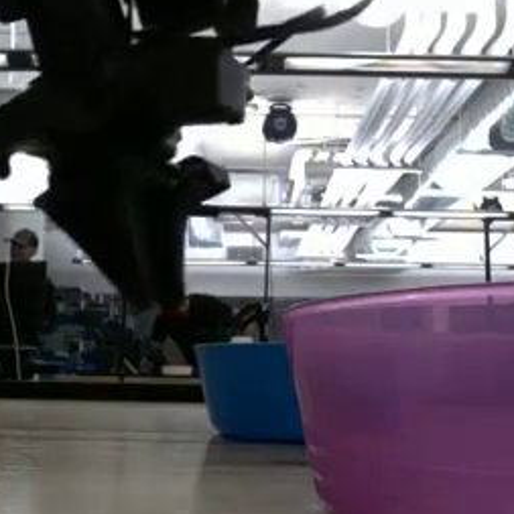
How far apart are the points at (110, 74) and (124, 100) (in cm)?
1.8
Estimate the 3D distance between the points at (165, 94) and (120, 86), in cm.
2.5
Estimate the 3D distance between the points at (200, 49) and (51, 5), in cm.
9.9
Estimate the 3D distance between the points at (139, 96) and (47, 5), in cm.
8.1
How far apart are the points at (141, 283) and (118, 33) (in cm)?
14.3
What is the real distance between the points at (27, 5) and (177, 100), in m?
0.113
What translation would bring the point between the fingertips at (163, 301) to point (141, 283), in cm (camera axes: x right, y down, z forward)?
-1.0, -0.9, -1.8
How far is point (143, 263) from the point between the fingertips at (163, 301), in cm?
2.9
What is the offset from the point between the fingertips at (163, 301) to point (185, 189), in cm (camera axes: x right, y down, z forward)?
1.1, -6.5, 2.0
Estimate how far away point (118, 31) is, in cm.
37.1
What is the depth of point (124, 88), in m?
0.345
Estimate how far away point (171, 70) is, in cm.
33.5
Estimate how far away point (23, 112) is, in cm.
28.6
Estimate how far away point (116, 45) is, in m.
0.357
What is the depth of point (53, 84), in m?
0.288
